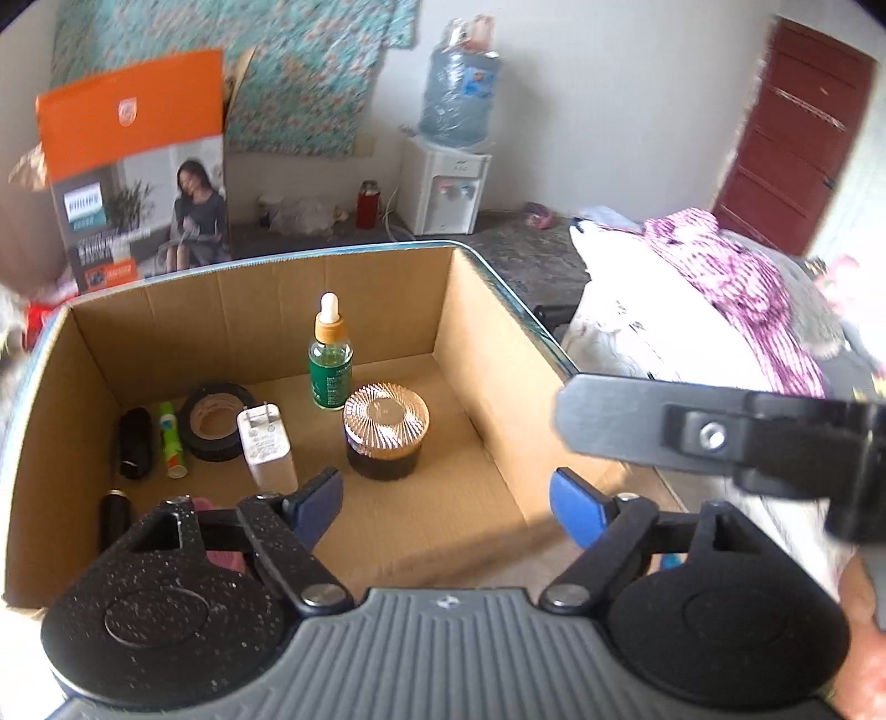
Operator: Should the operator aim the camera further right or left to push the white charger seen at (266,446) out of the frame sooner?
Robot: right
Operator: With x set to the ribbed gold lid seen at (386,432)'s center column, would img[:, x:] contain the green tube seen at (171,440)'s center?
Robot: no
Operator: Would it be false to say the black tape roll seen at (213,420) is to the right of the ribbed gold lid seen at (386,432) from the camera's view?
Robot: yes
